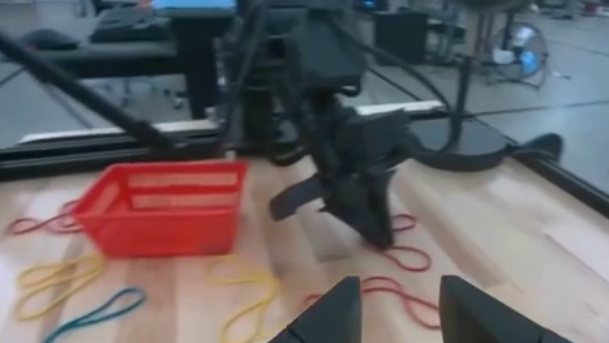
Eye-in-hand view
1. If the red basket @ x=158, y=227 were knocked straight sideways toward the closer of the photo's left and right edges, which edge would it head for, right or left?
Left
2. In normalised coordinates running from -1 at the right edge to +1 at the left edge, is the red basket @ x=158, y=227's horizontal coordinate positive or negative?
Positive
